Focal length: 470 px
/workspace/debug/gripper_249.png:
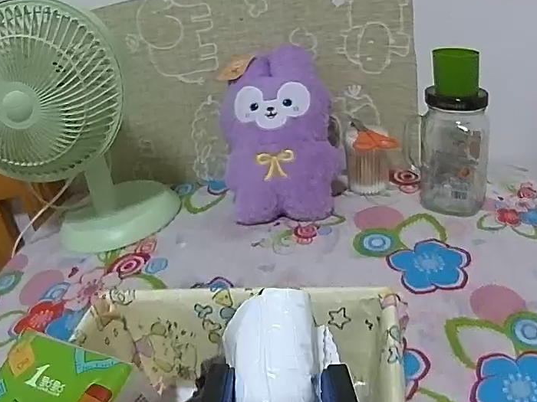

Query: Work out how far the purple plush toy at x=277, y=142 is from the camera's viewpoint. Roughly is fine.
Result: ~529 mm.
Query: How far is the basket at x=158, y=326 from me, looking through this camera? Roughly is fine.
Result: ~312 mm.
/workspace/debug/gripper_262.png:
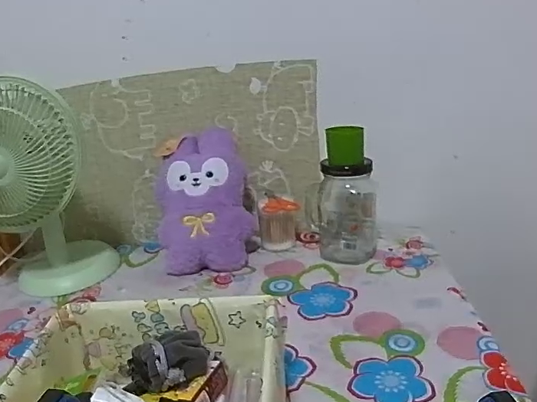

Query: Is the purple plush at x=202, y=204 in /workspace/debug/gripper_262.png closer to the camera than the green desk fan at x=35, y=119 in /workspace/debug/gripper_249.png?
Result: No.
